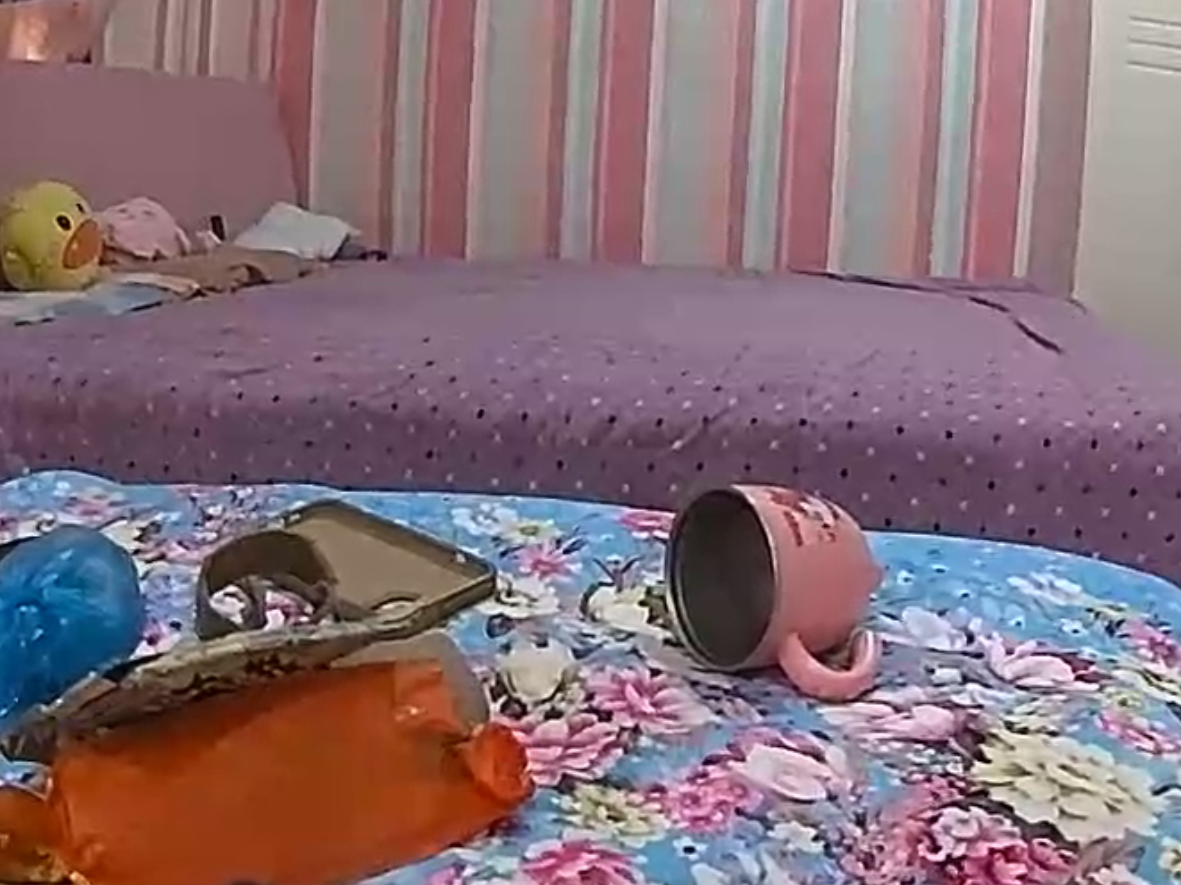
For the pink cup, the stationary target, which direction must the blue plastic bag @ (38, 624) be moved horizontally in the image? right
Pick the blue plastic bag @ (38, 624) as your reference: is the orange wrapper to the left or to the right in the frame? right
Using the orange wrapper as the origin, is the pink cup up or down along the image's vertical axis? up
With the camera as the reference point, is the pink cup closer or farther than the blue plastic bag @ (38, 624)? farther
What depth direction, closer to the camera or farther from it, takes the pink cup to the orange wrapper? closer
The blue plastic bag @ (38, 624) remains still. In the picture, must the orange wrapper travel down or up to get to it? up
